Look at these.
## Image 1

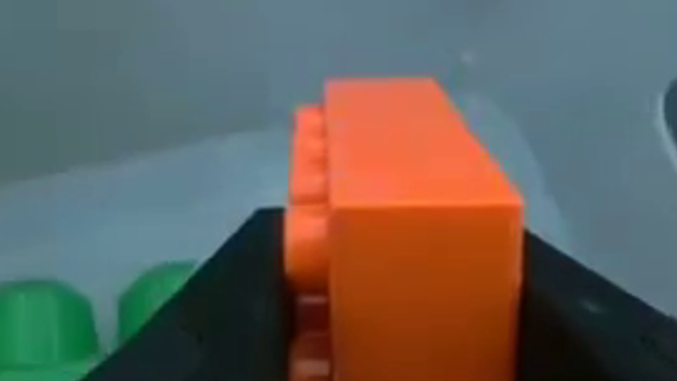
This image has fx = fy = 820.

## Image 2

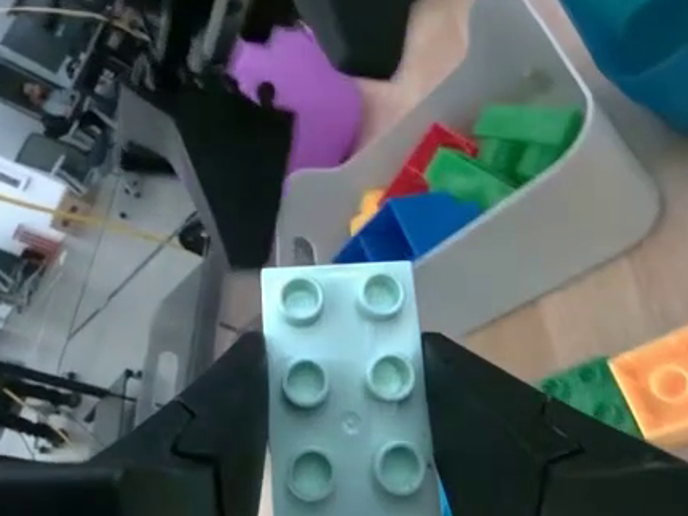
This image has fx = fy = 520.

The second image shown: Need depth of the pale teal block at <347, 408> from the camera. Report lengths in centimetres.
9.8 cm
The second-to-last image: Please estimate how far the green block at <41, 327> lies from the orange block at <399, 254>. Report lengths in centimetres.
10.6 cm
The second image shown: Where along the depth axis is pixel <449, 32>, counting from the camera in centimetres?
43.8 cm
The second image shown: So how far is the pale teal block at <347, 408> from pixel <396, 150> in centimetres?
27.9 cm
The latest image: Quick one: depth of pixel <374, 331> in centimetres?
10.3 cm
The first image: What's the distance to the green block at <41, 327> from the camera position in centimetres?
16.2 cm
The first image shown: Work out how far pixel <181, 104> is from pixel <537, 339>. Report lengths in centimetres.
12.7 cm
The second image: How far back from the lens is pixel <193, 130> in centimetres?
15.7 cm
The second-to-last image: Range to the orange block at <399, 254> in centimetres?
8.1 cm
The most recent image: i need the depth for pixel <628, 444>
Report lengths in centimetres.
6.4 cm
